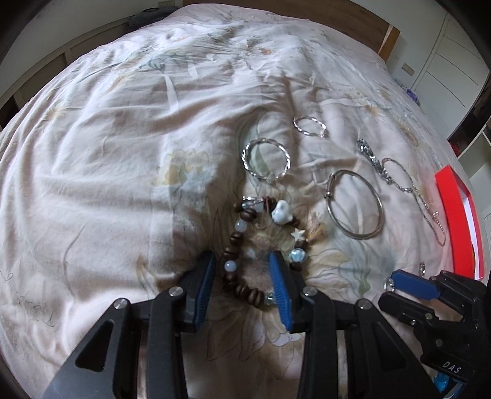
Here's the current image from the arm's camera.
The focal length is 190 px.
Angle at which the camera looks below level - 60 degrees
